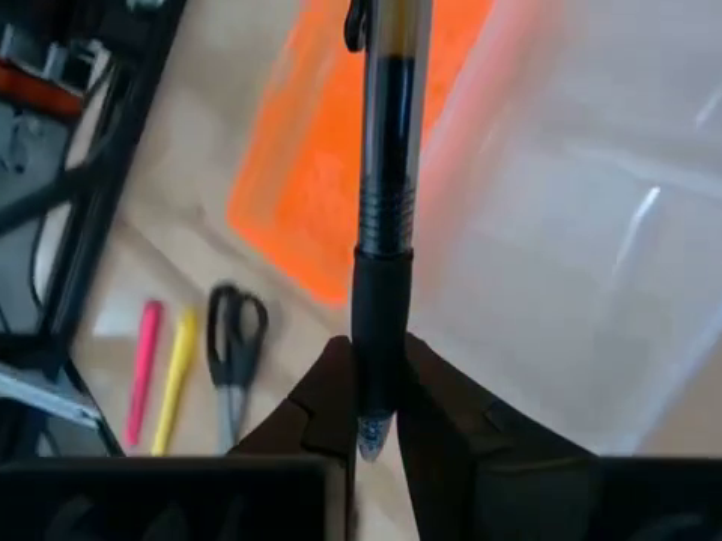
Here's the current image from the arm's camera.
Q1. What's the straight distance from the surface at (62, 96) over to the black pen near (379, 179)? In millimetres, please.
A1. 2464 mm

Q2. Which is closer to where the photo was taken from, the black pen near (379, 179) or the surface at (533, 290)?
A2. the black pen near (379, 179)

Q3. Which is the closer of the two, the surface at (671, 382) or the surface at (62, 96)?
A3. the surface at (671, 382)

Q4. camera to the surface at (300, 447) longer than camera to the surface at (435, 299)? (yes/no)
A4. no

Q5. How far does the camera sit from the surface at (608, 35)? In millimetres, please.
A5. 222 mm

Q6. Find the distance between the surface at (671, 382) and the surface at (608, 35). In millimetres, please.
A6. 149 mm

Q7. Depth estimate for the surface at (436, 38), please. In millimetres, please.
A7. 274 mm

